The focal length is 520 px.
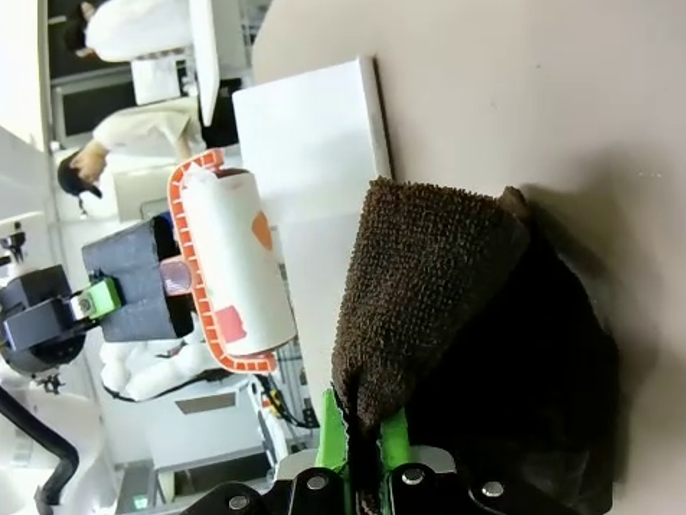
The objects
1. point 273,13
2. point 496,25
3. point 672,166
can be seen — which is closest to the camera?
point 672,166

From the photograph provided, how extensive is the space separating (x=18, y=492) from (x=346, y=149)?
3707 millimetres

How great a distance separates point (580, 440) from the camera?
6.42 inches

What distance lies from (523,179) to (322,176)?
17.8 cm

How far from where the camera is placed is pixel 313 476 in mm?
99

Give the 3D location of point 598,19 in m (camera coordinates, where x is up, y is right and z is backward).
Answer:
(0.084, 0.090, -0.157)

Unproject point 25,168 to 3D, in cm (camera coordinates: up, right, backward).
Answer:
(92.4, -326.0, -466.7)

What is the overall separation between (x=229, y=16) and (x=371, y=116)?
133.6 cm

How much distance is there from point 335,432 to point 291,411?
2.080 meters

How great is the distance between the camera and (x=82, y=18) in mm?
3448

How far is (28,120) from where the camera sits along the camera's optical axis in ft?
17.321

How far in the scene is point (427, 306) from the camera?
0.408 ft

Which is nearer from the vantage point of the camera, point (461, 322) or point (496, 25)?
point (461, 322)

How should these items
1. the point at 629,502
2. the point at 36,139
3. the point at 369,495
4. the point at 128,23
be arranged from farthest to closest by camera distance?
the point at 36,139
the point at 128,23
the point at 629,502
the point at 369,495

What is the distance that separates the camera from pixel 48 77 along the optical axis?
5.522 meters

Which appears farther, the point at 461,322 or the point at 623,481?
the point at 623,481

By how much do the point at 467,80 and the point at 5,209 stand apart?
477.3 cm

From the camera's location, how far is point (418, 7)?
0.277 metres

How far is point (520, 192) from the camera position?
22.2cm

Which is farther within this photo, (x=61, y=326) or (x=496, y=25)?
(x=61, y=326)

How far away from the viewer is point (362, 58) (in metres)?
0.344

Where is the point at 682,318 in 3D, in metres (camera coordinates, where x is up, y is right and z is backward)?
(-0.020, 0.112, -0.148)

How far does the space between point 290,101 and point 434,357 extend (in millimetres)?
290
